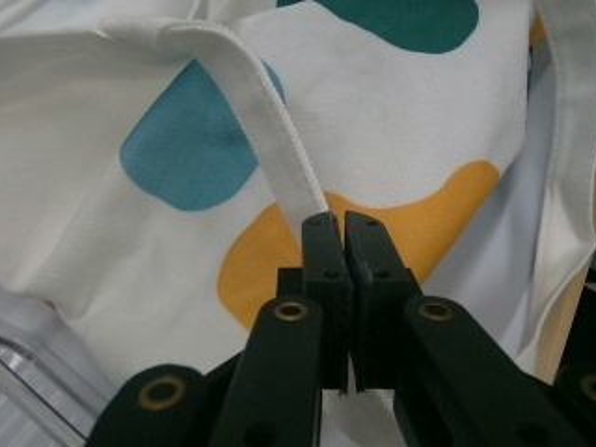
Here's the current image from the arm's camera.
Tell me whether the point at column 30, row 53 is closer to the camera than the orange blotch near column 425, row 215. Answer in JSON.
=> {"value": false}
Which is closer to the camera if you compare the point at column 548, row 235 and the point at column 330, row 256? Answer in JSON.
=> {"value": "point at column 330, row 256"}
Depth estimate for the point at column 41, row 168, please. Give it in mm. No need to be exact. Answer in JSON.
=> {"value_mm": 189}
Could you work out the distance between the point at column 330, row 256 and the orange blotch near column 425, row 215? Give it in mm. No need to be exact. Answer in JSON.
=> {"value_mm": 73}
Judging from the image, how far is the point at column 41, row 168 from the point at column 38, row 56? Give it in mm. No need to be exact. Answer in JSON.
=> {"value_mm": 51}
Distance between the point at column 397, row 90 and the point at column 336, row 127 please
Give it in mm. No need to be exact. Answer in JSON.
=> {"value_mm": 31}
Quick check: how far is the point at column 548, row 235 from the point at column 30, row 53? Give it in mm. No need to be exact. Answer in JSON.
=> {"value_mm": 258}
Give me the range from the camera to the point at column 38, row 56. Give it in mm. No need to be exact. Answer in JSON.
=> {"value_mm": 185}
